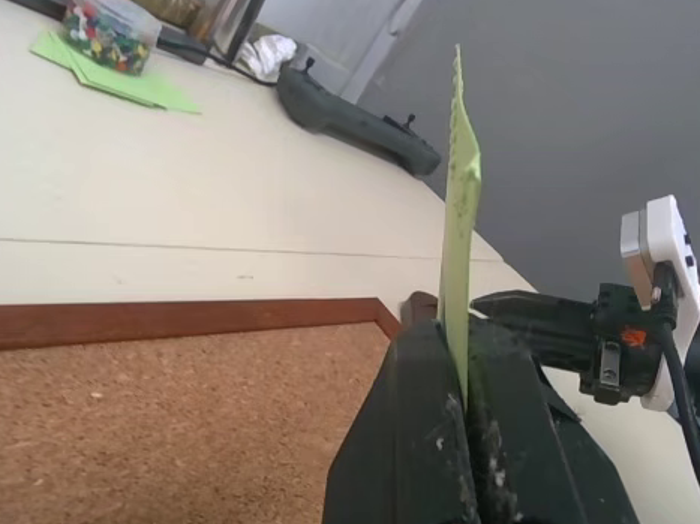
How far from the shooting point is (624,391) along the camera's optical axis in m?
0.291

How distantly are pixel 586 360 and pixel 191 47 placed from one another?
0.465 meters

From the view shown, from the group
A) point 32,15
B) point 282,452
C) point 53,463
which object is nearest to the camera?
point 53,463

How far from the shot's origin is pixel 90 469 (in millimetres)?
166

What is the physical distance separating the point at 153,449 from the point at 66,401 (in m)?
0.029

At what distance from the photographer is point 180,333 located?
23.0 centimetres

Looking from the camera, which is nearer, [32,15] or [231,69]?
[32,15]

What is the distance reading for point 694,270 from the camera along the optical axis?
0.882 ft

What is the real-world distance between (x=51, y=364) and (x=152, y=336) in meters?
0.039

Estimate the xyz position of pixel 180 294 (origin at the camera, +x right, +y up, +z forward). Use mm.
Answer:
(-76, -15, 272)

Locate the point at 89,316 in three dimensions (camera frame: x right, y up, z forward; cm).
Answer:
(-9.0, -1.9, 21.1)

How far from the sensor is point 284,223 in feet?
1.309

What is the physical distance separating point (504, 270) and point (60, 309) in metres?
0.496

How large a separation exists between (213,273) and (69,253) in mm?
69

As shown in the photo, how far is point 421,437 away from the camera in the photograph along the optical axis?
63 millimetres

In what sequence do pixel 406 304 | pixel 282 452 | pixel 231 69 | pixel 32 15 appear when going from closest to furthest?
pixel 282 452
pixel 406 304
pixel 32 15
pixel 231 69

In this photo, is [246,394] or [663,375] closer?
[246,394]

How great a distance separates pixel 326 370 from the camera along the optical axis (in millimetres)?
266

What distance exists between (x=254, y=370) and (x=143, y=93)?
280 mm

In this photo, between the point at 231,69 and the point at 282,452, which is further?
the point at 231,69

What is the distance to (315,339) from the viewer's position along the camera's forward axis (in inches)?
11.22

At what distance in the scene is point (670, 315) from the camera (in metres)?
0.265

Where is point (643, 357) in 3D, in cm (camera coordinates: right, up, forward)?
(14.6, -4.8, 28.0)
